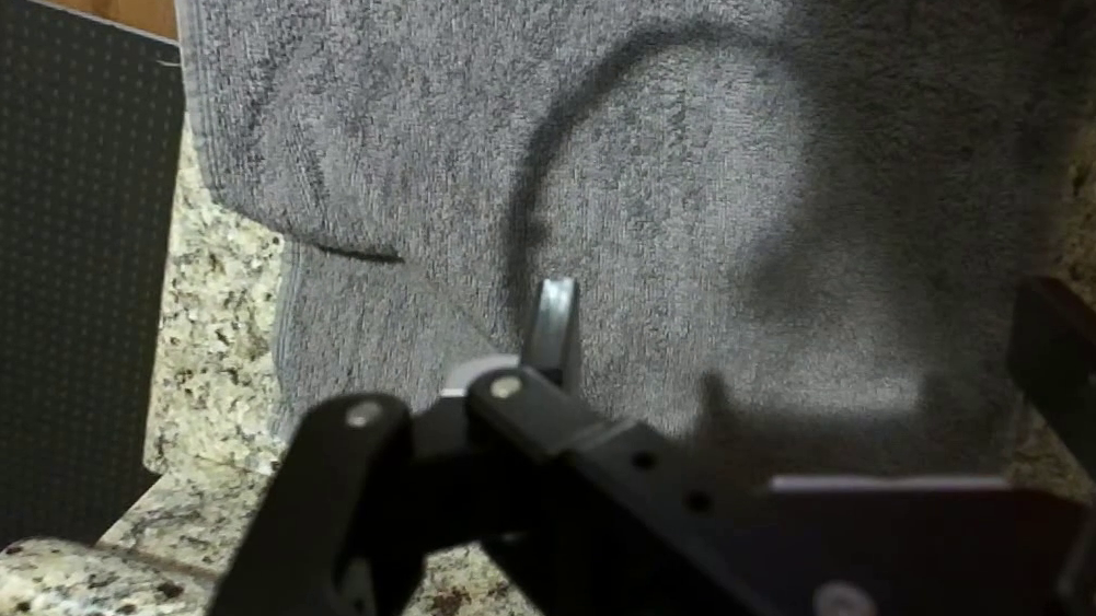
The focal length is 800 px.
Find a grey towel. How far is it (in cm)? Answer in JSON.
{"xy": [439, 77], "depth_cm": 37.8}
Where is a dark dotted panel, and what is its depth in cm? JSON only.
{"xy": [44, 274], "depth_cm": 134.3}
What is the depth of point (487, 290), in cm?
39.2
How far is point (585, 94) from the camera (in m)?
0.377
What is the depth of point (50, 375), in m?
1.402
